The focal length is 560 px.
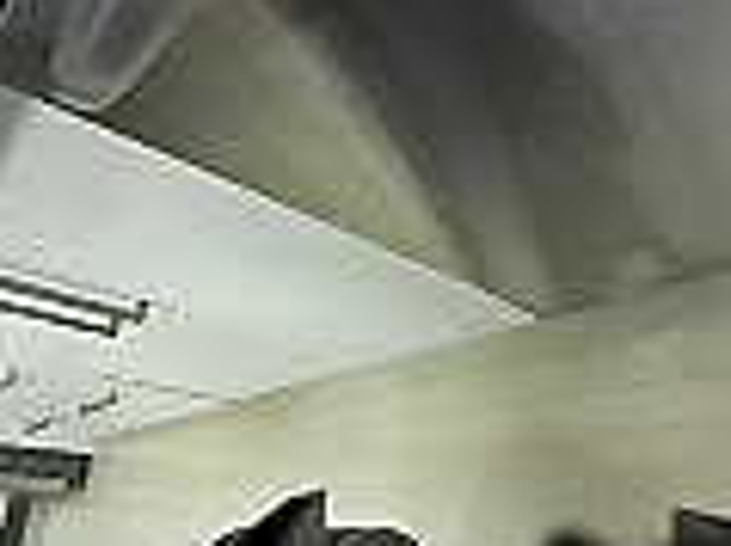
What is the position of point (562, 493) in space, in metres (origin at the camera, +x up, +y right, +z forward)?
(-0.333, 0.295, 0.810)

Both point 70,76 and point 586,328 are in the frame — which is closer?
point 70,76

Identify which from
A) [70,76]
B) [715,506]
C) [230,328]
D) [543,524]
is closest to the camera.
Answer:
[70,76]

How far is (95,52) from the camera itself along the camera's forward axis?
0.994 ft

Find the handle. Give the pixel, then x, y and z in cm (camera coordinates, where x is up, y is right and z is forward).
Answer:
(107, 58), at (11.4, -13.5, 30.5)

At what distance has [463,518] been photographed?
36.52 inches

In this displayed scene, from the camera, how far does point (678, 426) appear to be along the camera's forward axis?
0.717 metres

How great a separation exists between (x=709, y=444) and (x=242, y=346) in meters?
0.757

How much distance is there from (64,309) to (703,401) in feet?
3.081

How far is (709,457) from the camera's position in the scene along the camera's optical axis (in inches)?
26.87

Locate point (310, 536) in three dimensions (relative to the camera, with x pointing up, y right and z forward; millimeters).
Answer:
(-56, -11, 118)

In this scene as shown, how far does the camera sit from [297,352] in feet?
3.456

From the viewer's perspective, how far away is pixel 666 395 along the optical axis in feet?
2.426

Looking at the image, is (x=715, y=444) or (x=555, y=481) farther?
(x=555, y=481)

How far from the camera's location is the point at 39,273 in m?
0.793

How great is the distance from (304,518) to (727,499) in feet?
2.457

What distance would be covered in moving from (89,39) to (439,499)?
906 millimetres

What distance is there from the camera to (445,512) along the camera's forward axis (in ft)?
3.153
